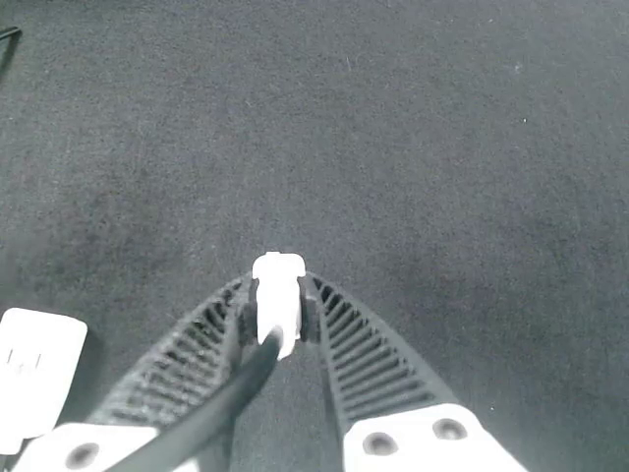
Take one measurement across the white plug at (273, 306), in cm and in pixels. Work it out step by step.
Actual size ≈ 1.1 cm
Edges: (257, 306), (300, 306)
Size in the image = 300 − 257 = 43 px
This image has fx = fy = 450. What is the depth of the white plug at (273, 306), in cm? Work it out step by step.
Depth = focal length × actual size ÷ size in the image = 450 × 1.1 ÷ 43 = 11.5 cm
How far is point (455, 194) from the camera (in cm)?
23.1
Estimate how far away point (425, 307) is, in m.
0.211
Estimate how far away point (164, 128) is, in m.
0.241
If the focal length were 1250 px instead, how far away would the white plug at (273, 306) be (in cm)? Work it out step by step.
Depth = focal length × actual size ÷ size in the image = 1250 × 1.1 ÷ 43 = 32.0 cm
